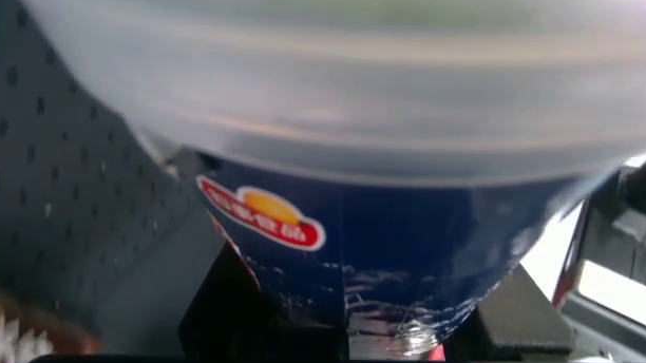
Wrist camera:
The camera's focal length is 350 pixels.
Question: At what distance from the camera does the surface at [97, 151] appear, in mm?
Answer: About 290 millimeters.

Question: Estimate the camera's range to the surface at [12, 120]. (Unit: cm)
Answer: It's about 23.2 centimeters away.

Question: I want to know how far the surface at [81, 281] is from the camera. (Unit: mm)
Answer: It's 330 millimeters away.

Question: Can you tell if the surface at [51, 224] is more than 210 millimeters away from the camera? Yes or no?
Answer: Yes

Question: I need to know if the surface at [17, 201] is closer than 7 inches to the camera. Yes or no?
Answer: No

